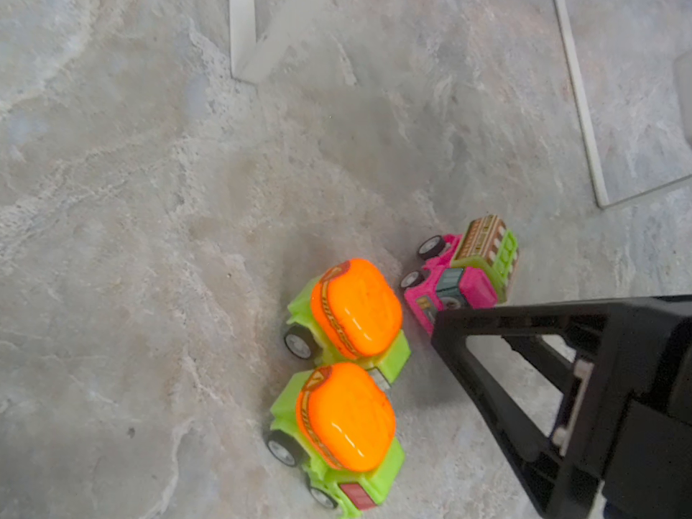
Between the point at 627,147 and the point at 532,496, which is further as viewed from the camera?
the point at 627,147

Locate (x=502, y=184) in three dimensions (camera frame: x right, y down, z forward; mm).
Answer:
(86, -40, 309)

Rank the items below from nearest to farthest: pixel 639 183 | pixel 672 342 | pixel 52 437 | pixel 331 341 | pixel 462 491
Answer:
pixel 52 437
pixel 672 342
pixel 331 341
pixel 462 491
pixel 639 183

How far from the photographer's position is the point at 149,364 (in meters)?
0.144

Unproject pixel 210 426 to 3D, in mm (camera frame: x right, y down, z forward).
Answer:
(-45, 52, 152)

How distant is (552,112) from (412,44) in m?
0.137

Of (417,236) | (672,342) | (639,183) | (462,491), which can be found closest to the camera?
(672,342)

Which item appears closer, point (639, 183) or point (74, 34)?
point (74, 34)

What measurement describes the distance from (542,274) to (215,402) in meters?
0.222

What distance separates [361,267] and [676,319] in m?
0.083

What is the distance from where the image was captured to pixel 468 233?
0.231 meters

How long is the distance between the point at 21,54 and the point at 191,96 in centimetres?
6.0

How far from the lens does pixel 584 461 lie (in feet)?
0.499

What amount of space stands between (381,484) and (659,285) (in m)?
0.334

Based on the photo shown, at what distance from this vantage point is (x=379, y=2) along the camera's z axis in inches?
10.93

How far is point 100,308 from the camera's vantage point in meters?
0.138

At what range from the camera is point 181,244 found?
0.162 meters

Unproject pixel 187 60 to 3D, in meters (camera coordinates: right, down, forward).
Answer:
(-0.063, -0.073, 0.185)

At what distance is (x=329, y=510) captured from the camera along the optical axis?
17.4cm

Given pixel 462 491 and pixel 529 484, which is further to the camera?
pixel 462 491

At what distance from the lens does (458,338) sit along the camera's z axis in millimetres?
205

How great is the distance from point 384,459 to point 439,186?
0.490 feet

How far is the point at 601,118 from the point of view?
0.423 meters
